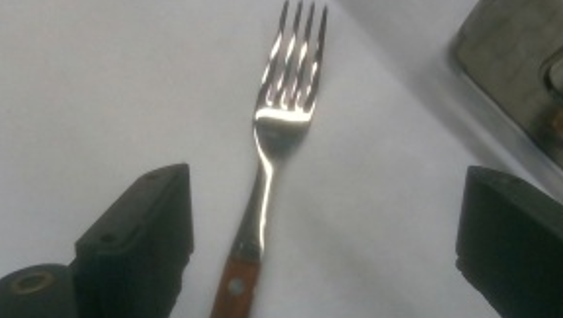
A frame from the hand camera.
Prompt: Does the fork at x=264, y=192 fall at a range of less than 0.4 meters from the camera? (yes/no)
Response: yes

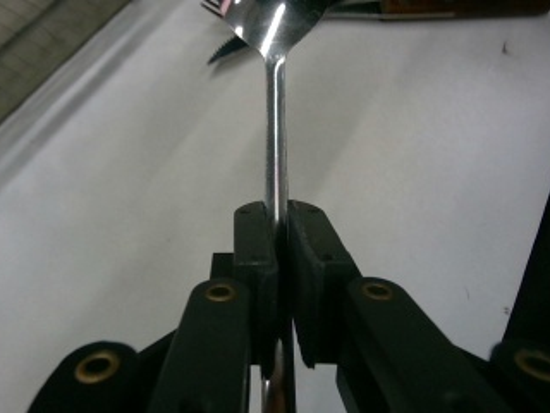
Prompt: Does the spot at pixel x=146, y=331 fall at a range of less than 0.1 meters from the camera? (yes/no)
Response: no

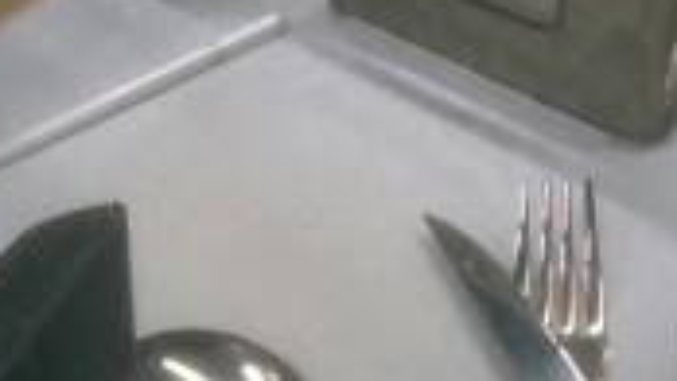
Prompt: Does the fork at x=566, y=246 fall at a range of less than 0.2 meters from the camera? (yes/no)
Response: no

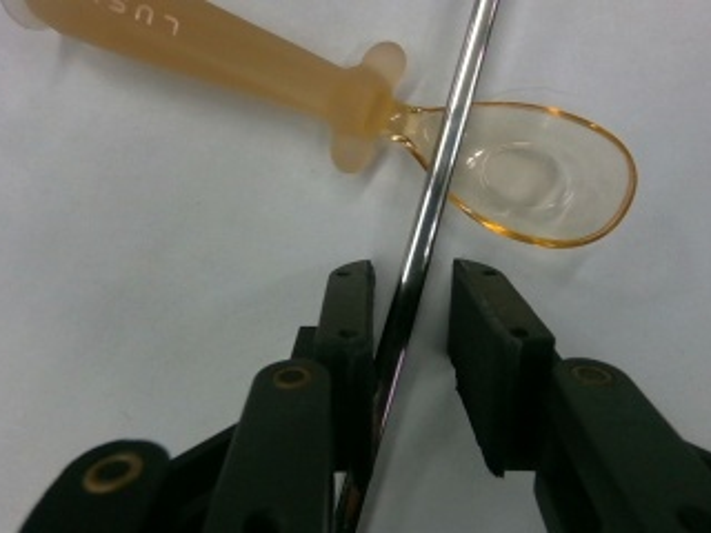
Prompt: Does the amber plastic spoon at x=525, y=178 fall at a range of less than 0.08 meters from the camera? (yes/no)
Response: no

